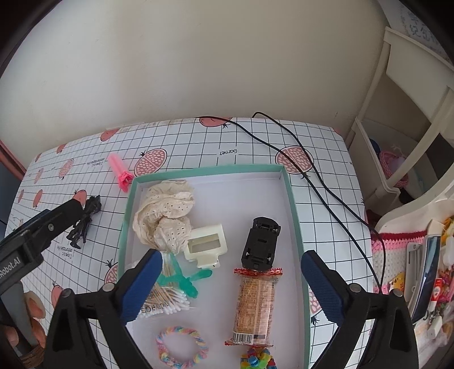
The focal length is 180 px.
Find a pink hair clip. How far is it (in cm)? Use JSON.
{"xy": [121, 172], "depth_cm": 26.4}
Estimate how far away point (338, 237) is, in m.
0.21
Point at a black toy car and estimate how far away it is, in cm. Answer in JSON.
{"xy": [261, 243], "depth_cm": 19.0}
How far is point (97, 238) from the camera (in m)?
0.23
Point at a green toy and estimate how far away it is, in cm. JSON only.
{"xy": [184, 281], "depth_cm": 18.0}
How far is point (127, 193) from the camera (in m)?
0.27
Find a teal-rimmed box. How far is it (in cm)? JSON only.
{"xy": [292, 199], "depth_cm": 21.2}
